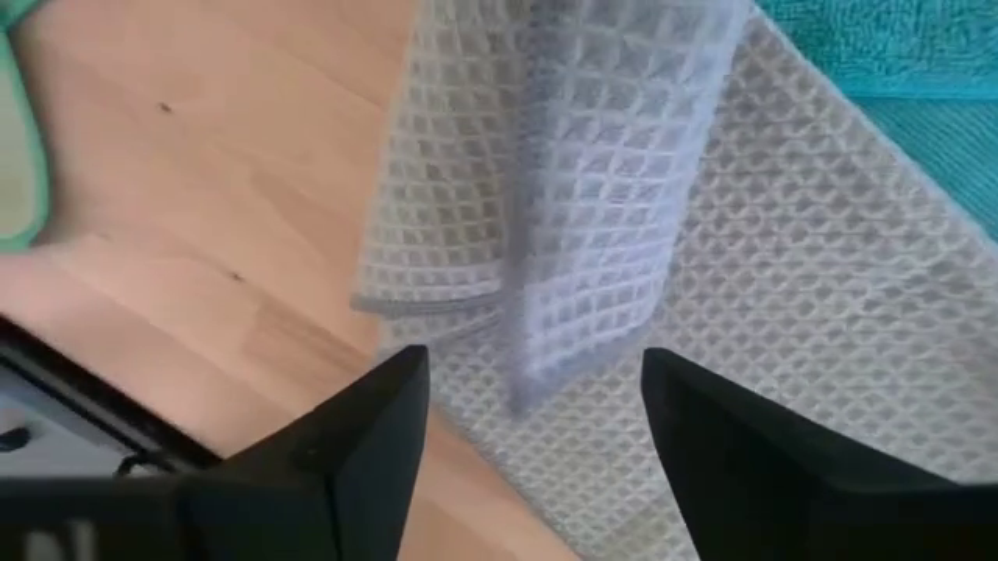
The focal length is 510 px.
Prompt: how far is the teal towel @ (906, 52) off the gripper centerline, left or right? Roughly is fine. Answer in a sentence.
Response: The TCP must translate sideways to align with the teal towel @ (906, 52), by 11 centimeters right.

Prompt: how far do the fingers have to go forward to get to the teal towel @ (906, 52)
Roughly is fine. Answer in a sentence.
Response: Along the gripper's pointing direction, the teal towel @ (906, 52) lies ahead of the fingertips by 7 centimeters.

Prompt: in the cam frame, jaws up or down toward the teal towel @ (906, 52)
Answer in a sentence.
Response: In my own camera frame, to point at the teal towel @ (906, 52) I have to go up.

